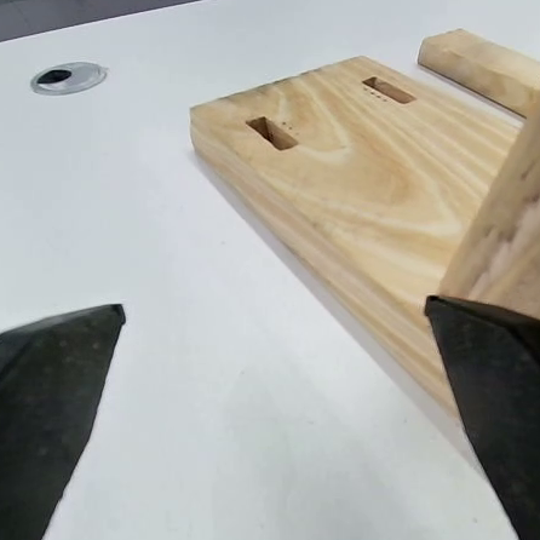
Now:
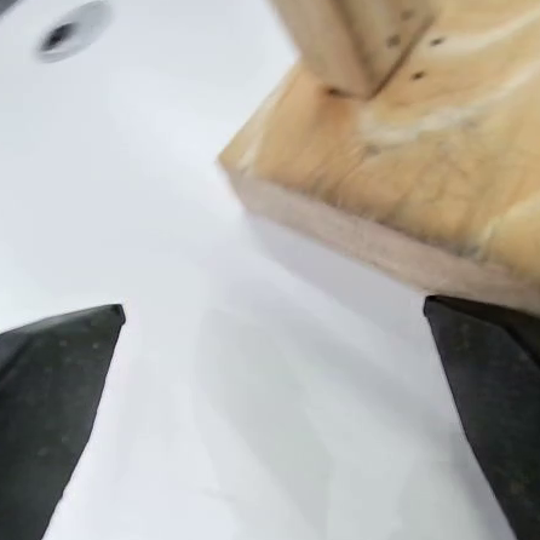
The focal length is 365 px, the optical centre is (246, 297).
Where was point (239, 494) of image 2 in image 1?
hidden
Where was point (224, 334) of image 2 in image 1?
hidden
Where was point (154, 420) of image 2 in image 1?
out of view
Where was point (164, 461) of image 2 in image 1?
out of view
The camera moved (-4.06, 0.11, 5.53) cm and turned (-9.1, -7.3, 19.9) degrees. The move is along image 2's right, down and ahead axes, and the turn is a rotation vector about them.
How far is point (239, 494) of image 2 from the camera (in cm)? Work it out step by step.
Match in image 1: hidden, so can't triangulate
Depth by eye ≈ 10.6 cm
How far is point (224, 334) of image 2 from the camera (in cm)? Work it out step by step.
Match in image 1: hidden, so can't triangulate
Depth by eye ≈ 12.7 cm
